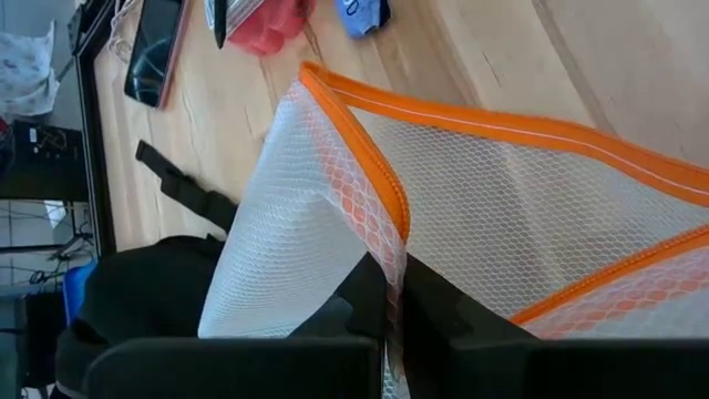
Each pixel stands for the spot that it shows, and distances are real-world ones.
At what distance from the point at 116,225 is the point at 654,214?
610 millimetres

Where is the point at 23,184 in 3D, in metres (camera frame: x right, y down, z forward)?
(-1.878, -0.101, 1.995)

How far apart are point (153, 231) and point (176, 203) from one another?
65 mm

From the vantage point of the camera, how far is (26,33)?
3228 millimetres

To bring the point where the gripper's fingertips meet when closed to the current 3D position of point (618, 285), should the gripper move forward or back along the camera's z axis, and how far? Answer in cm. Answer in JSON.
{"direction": "forward", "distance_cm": 6.5}

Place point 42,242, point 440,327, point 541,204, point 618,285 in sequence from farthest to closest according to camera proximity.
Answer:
point 42,242, point 541,204, point 618,285, point 440,327

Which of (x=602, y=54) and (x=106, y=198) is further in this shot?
(x=106, y=198)

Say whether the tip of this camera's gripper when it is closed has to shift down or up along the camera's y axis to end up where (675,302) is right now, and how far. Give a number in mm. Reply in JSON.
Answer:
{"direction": "down", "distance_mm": 25}

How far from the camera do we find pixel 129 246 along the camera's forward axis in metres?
0.499

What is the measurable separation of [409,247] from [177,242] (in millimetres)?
237

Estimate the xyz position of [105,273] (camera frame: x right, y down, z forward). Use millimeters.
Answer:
(-241, 68, 340)

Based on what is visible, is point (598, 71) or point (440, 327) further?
point (598, 71)

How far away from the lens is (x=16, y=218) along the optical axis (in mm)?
2808

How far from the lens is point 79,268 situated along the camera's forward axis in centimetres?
137.1

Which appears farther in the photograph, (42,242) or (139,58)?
(42,242)

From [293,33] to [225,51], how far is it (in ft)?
0.351

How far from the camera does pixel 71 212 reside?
8.442 ft

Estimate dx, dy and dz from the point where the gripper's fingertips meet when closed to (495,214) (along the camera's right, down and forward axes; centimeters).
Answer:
(7.5, -1.2, 11.1)

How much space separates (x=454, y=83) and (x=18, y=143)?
2.507m

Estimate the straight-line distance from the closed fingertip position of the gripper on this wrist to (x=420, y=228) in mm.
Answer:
144

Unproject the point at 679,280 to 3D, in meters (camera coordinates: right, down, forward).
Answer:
(0.146, 0.036, 0.161)

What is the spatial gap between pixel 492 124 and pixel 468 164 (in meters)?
0.029

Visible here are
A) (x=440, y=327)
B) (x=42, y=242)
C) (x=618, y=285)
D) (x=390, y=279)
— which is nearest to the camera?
(x=440, y=327)

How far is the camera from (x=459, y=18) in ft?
0.788

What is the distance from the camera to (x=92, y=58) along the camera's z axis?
590mm

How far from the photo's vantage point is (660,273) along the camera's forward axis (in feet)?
0.547

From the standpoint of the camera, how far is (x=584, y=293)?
18.6 centimetres
